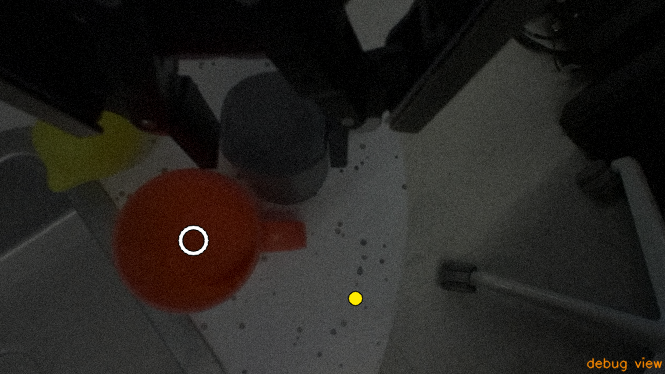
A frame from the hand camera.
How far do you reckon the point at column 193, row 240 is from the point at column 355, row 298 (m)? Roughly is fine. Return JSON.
{"estimate_m": 0.08}
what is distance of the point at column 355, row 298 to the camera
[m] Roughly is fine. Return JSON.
{"estimate_m": 0.20}
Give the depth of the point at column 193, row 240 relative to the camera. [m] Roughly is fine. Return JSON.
{"estimate_m": 0.19}
